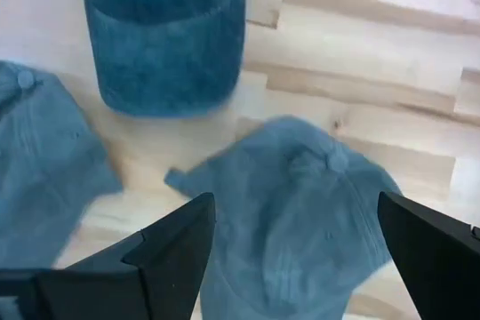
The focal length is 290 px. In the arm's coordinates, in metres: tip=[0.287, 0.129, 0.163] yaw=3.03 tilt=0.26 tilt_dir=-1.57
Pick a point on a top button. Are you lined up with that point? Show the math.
Top button: pixel (26, 80)
Spot straight below the gripper: (293, 166)
Gap right in the image ≈ -0.233 m
Gap up in the image ≈ 0.074 m
Image right, in the arm's axes = (cos(yaw), sin(yaw)) = (cos(3.03), sin(3.03)) = (-0.994, 0.111)
Image up, in the arm's axes = (-sin(yaw), cos(yaw)) = (-0.111, -0.994)
Move = gap right * image right + gap up * image up = -0.233 * (-0.994, 0.111) + 0.074 * (-0.111, -0.994) = (0.223, -0.099) m
Goal = tip + move = (0.287, 0.129) + (0.223, -0.099) = (0.510, 0.030) m
Distance to move = sqrt(0.223^2 + (-0.099)^2) = 0.244 m
Lined up (within 0.02 m)? 0.244 >= 0.02, so no
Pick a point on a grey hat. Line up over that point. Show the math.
Grey hat: pixel (53, 173)
Spot straight below the gripper: (293, 166)
Gap right in the image ≈ -0.196 m
Gap up in the image ≈ -0.005 m
Image right, in the arm's axes = (cos(yaw), sin(yaw)) = (cos(3.03), sin(3.03)) = (-0.994, 0.111)
Image up, in the arm's axes = (-sin(yaw), cos(yaw)) = (-0.111, -0.994)
Move = gap right * image right + gap up * image up = -0.196 * (-0.994, 0.111) + (-0.005) * (-0.111, -0.994) = (0.195, -0.017) m
Goal = tip + move = (0.287, 0.129) + (0.195, -0.017) = (0.482, 0.112) m
Distance to move = sqrt(0.195^2 + (-0.017)^2) = 0.196 m
Lined up before the move (within 0.02 m)? 0.196 >= 0.02, so no
